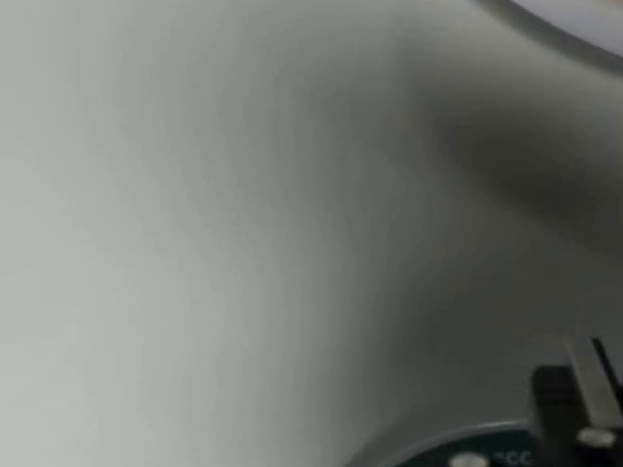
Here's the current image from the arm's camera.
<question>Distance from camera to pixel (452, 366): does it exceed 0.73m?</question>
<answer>No.</answer>
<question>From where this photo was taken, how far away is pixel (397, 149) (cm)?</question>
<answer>Pixel (397, 149) sits about 33.1cm away.</answer>
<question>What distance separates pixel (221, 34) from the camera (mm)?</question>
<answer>Maybe 350mm.</answer>
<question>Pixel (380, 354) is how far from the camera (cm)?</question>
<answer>Roughly 31.5cm.</answer>
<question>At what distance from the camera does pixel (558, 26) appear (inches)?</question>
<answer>It's about 12.0in away.</answer>
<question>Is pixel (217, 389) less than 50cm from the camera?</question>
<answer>Yes.</answer>
